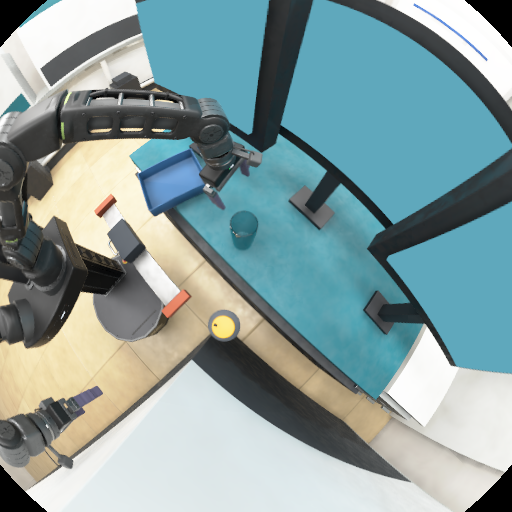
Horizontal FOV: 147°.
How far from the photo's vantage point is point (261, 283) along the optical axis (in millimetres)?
647

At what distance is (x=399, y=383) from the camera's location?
665mm

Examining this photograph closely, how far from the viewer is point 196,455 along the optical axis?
0.147 metres

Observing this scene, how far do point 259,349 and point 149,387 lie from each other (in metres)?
0.937

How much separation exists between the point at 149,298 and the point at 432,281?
1316 millimetres

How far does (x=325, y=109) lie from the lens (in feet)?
1.075

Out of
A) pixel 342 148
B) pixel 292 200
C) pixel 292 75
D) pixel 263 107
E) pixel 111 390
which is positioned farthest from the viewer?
pixel 111 390

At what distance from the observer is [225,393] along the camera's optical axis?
0.387 metres

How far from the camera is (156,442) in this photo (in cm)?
12.7

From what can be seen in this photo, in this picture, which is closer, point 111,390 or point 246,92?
point 246,92

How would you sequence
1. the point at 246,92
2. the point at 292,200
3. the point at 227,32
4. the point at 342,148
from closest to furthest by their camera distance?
the point at 227,32
the point at 246,92
the point at 342,148
the point at 292,200

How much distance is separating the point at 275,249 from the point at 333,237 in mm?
233

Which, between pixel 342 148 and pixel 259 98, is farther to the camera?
pixel 342 148

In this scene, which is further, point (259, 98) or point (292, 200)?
point (292, 200)

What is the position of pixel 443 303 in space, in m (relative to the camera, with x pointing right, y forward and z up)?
(0.428, 0.301, -0.108)

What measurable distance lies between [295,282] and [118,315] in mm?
1135

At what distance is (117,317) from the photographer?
103.5 centimetres

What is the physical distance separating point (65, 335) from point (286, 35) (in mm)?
2331

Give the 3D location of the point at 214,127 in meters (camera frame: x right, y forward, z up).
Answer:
(-0.063, 0.253, 0.194)

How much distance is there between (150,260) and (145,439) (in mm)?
561

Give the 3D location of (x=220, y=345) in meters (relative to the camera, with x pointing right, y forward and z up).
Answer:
(-0.146, 0.753, -0.368)

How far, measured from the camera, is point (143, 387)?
3.763ft

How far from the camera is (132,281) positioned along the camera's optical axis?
1101 millimetres
